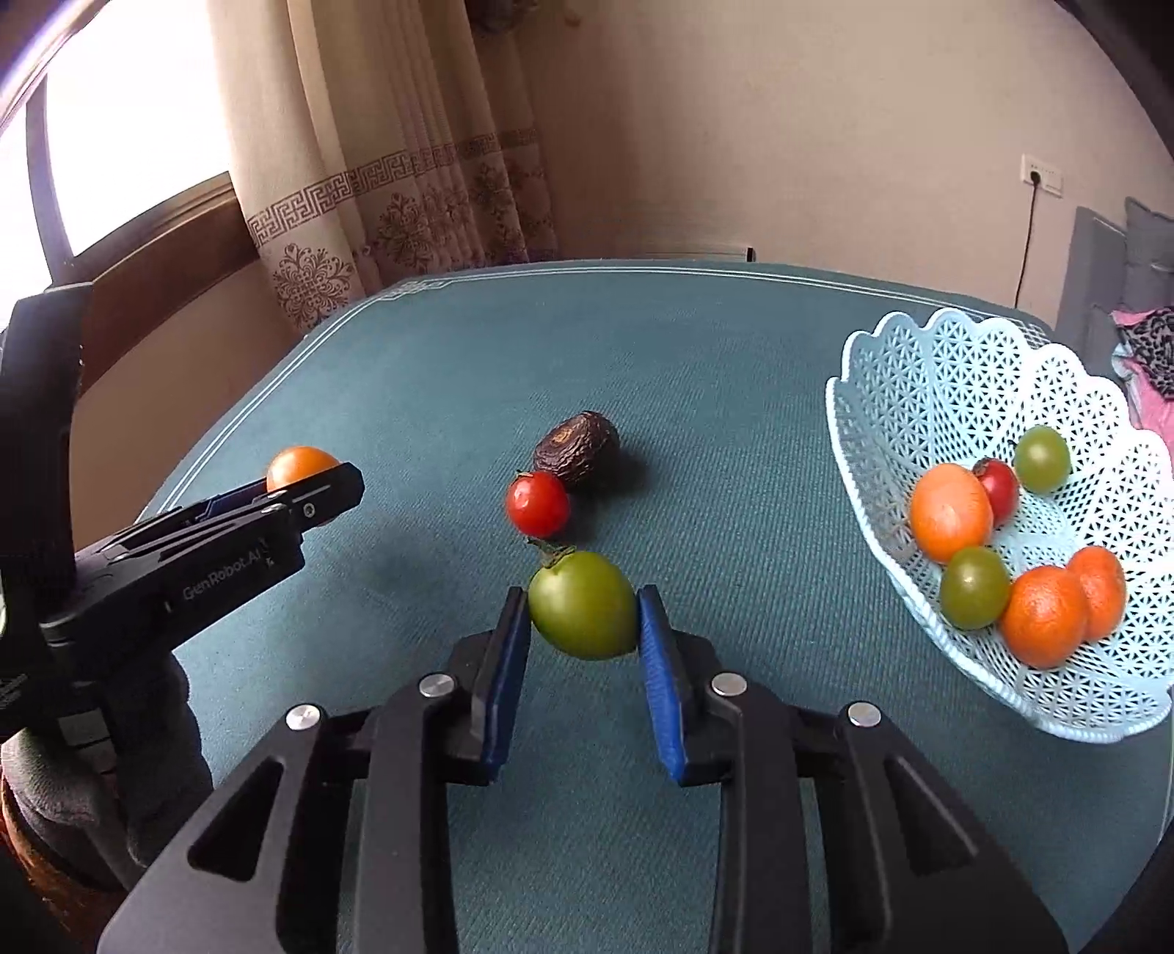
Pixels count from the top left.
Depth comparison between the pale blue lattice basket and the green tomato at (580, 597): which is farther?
The pale blue lattice basket is farther.

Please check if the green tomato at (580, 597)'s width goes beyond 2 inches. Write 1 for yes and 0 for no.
0

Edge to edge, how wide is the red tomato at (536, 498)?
1.0 inches, roughly.

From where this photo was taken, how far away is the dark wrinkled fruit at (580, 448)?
Somewhere near 7.5 inches.

